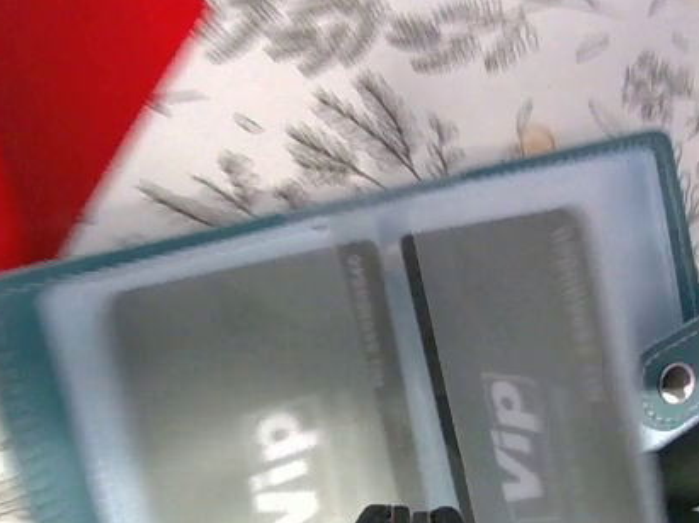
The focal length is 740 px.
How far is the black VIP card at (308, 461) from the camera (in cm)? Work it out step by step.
Actual size ≈ 5.6 cm
Edges: (149, 495), (411, 440)
Apparent size = √((411 − 149)² + (495 − 440)²) = 268 px
Distance from the camera = focal length × actual size ÷ apparent size = 740 × 5.6 ÷ 268 = 15.5 cm
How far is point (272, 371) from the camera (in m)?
0.151
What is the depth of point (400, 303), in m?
0.164
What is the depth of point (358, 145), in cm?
15.9
